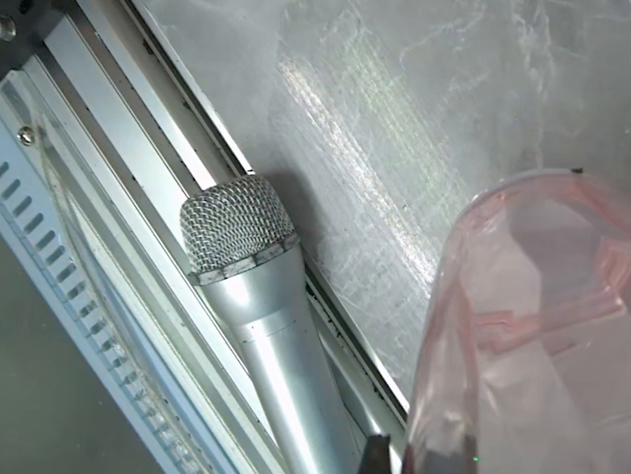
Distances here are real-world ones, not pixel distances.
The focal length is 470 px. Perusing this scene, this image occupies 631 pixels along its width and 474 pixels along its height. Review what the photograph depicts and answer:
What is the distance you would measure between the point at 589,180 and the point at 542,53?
52mm

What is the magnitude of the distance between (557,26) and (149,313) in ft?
0.813

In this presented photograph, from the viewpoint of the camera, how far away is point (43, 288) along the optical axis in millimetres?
316

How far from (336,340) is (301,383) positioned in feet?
0.105

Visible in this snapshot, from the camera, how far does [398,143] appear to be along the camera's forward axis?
206 millimetres

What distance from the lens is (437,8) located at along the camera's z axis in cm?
18.4

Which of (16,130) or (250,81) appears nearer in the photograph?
(250,81)

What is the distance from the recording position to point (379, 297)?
0.228 m

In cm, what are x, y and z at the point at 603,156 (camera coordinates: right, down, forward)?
(11.7, -3.0, 17.0)

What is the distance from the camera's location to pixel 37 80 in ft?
0.933

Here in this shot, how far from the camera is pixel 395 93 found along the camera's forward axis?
7.90 inches

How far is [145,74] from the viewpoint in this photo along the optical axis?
257mm

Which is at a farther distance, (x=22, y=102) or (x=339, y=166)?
(x=22, y=102)

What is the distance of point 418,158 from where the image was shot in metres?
0.203

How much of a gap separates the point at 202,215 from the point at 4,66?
0.506ft

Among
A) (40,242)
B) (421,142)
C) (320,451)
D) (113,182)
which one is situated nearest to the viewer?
(421,142)

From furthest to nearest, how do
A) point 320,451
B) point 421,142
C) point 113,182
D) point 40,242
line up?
point 40,242
point 113,182
point 320,451
point 421,142

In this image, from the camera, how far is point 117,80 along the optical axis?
266 mm

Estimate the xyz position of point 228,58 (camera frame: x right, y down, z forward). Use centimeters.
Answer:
(-3.9, -8.0, 23.2)

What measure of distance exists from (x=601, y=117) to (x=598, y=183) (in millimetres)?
25

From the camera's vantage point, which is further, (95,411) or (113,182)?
(95,411)

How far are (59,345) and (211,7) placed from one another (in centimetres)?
20.8

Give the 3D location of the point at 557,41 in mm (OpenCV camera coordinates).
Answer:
(96, -73, 167)
